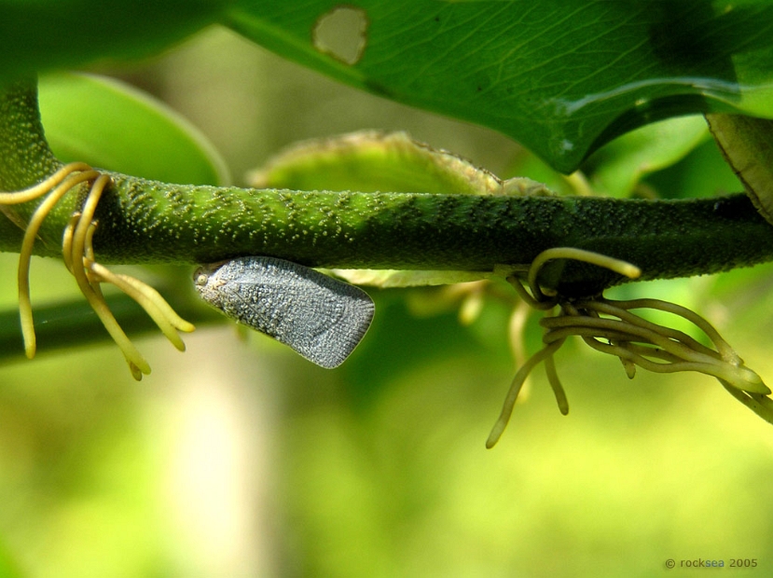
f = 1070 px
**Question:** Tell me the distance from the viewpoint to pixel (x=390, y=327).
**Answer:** Approximately 8.9 centimeters.

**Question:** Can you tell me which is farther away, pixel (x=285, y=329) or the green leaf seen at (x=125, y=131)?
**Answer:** The green leaf seen at (x=125, y=131).

